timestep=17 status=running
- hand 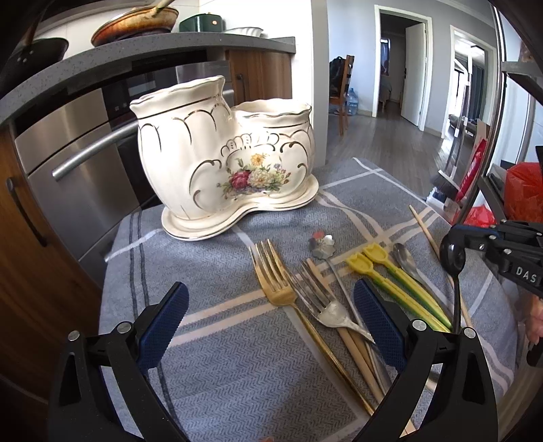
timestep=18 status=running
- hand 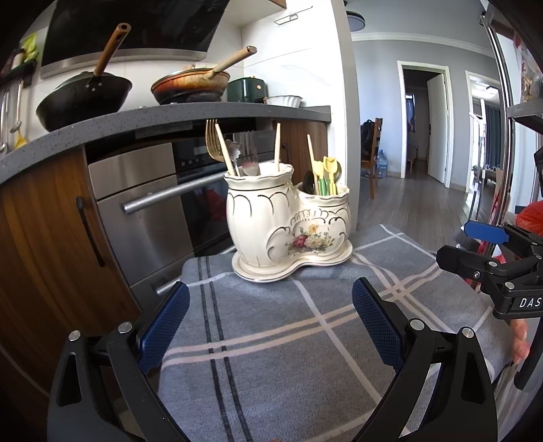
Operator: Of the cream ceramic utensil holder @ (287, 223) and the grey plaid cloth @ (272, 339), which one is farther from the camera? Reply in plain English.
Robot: Depth comparison of the grey plaid cloth @ (272, 339) and the cream ceramic utensil holder @ (287, 223): the farther is the cream ceramic utensil holder.
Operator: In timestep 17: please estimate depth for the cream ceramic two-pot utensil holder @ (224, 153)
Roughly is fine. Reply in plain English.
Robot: From the lens, the cream ceramic two-pot utensil holder @ (224, 153) is about 6 inches away.
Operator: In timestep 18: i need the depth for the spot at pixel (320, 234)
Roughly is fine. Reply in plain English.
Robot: The distance between the lens and the spot at pixel (320, 234) is 10 inches.
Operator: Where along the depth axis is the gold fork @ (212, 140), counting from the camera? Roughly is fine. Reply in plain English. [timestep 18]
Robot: The gold fork @ (212, 140) has a depth from the camera of 10 inches.
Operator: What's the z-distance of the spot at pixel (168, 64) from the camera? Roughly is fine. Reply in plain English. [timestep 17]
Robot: From where the picture was taken, the spot at pixel (168, 64) is about 15 inches away.
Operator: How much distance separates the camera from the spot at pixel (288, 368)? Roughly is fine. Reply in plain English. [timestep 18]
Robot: The spot at pixel (288, 368) sits 7 inches from the camera.
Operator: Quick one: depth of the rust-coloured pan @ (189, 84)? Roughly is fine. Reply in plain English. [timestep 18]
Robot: The rust-coloured pan @ (189, 84) lies at roughly 22 inches from the camera.
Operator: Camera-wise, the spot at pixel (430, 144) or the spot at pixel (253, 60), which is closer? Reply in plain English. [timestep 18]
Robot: Comparing the spot at pixel (430, 144) and the spot at pixel (253, 60), the smaller distance from the camera belongs to the spot at pixel (253, 60).
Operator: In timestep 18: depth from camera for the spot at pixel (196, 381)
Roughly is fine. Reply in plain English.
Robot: Relative to the camera, the spot at pixel (196, 381) sits at a depth of 6 inches.
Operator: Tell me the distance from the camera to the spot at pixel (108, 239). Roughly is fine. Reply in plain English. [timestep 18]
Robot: Measured from the camera, the spot at pixel (108, 239) is 13 inches away.
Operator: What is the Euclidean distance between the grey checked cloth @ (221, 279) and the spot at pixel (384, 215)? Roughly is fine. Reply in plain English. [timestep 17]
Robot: Taking depth into account, the grey checked cloth @ (221, 279) and the spot at pixel (384, 215) are 8 inches apart.
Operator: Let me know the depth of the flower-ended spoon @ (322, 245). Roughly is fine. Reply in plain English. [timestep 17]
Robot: The camera's distance to the flower-ended spoon @ (322, 245) comes out to 8 inches.
